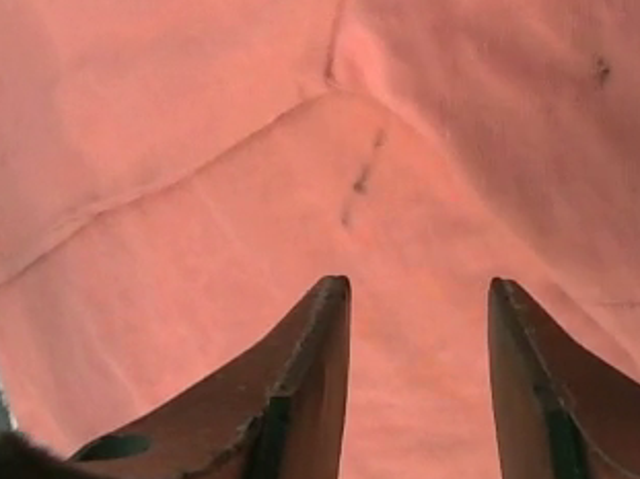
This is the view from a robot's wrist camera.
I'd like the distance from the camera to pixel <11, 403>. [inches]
20.8 inches
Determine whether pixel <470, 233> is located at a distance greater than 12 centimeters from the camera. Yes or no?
yes
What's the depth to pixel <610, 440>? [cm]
7.6 centimeters
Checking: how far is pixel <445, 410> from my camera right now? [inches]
9.3 inches
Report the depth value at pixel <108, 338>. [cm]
39.7 centimeters
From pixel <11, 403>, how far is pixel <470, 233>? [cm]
40.4 centimeters
